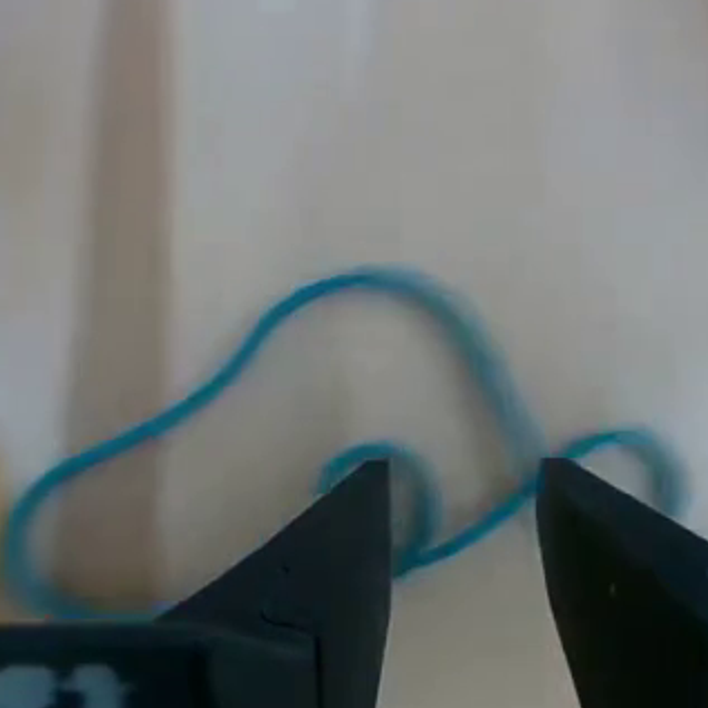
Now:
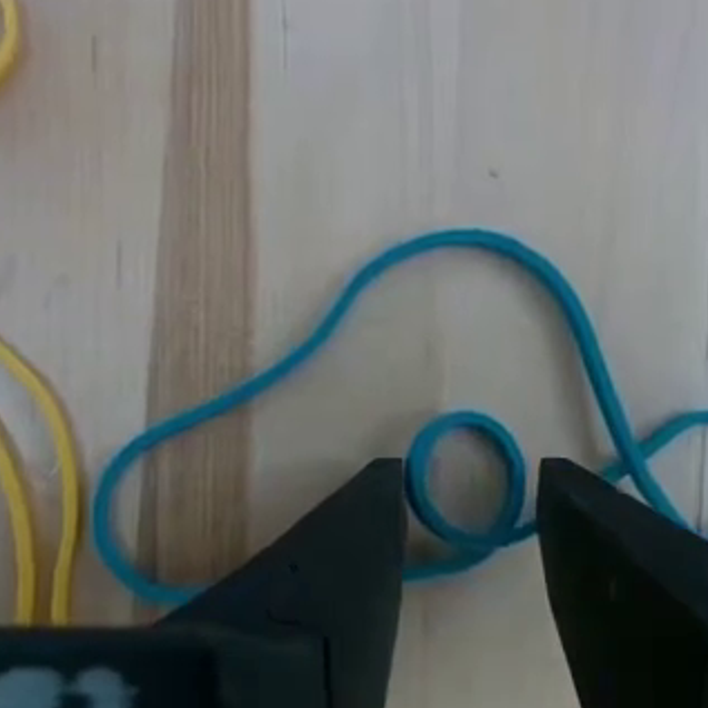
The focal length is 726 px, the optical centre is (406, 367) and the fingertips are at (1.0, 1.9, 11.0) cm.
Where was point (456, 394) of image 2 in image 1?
[363, 420]
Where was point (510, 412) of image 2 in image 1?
[416, 435]
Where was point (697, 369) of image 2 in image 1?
[597, 392]
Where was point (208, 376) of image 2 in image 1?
[125, 408]
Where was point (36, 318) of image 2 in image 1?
out of view
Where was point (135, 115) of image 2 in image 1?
[55, 168]
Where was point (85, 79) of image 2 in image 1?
[7, 133]
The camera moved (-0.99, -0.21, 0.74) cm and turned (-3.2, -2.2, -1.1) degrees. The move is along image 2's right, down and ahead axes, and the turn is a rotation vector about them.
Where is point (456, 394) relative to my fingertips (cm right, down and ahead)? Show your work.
Match in image 1: (363, 420)
Lens distortion: small
Corrected for the turn = (363, 420) rotated by (3.2, 2.2, 1.1) degrees = (390, 379)
Disparity in x = 390 − 456 = -66 px
Pixels from centre = 390 − 406 = -16 px
Depth = (focal length × move right − pixels from centre × move ahead) ÷ disparity = (726 × (-0.99) − (-16) × 0.74) ÷ (-66) = (-718.74 − (-11.84)) ÷ (-66) = -706.9 ÷ (-66) = 10.7 cm
Right of the camera = (x − centre x) × depth ÷ focal length = (456 − 406) × 10.7 ÷ 726 = 0.7 cm
Down from the camera = (y − centre y) × depth ÷ focal length = (394 − 367) × 10.7 ÷ 726 = 0.4 cm
From the fingertips = (right, down, depth) − fingertips = (0.7, 0.4, 10.7) − (1.0, 1.9, 11.0) = (-0.3, -1.5, -0.3) cm
Is that point where the fingertips would close? maybe
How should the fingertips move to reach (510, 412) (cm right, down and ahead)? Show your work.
Match in image 1: (416, 435)
Lens distortion: small
Corrected for the turn = (416, 435) rotated by (3.2, 2.2, 1.1) degrees = (443, 395)
Disparity in x = 443 − 510 = -67 px
Pixels from centre = 443 − 406 = 37 px
Depth = (focal length × move right − pixels from centre × move ahead) ÷ disparity = (726 × (-0.99) − 37 × 0.74) ÷ (-67) = (-718.74 − 27.38) ÷ (-67) = -746.12 ÷ (-67) = 11.1 cm
Right of the camera = (x − centre x) × depth ÷ focal length = (510 − 406) × 11.1 ÷ 726 = 1.6 cm
Down from the camera = (y − centre y) × depth ÷ focal length = (412 − 367) × 11.1 ÷ 726 = 0.7 cm
From the fingertips = (right, down, depth) − fingertips = (1.6, 0.7, 11.1) − (1.0, 1.9, 11.0) = (0.6, -1.2, 0.1) cm
Is that point where the fingertips would close? maybe
